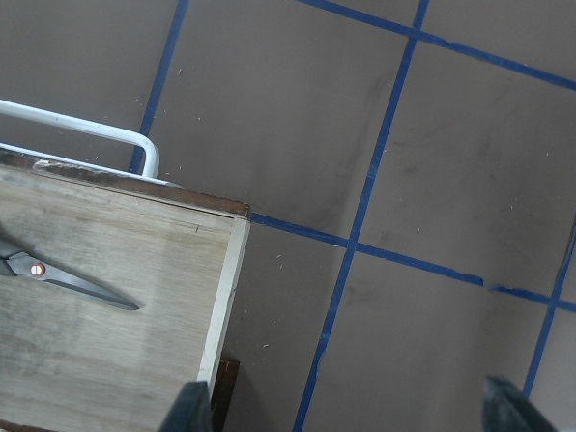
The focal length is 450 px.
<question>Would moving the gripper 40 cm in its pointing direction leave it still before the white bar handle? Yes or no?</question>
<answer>No.</answer>
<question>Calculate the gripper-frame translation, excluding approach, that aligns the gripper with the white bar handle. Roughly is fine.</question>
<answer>Roughly 22 cm to the left and 12 cm up.</answer>
